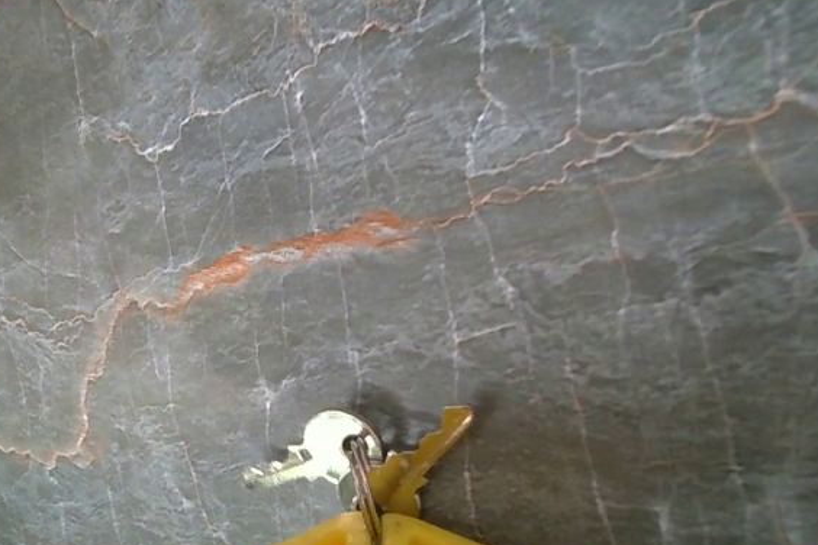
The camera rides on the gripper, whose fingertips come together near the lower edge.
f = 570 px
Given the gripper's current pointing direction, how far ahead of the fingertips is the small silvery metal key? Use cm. 1.2 centimeters
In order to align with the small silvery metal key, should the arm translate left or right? left
